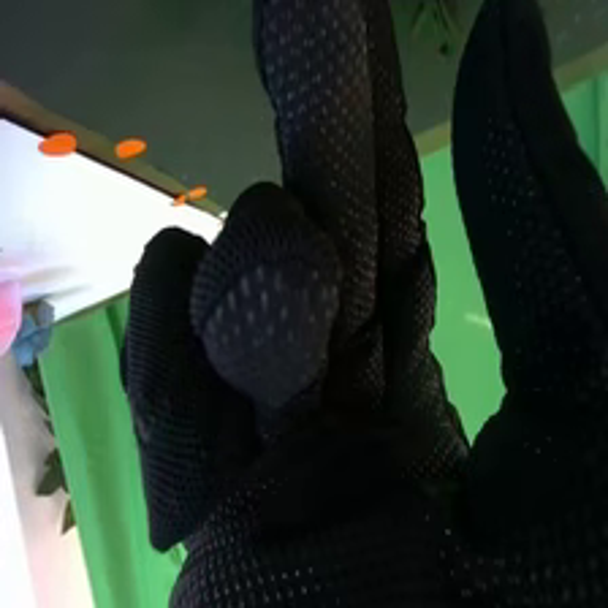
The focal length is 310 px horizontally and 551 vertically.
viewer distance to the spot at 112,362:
89.0 cm
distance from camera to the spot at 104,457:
89.3 cm
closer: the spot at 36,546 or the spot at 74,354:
the spot at 74,354
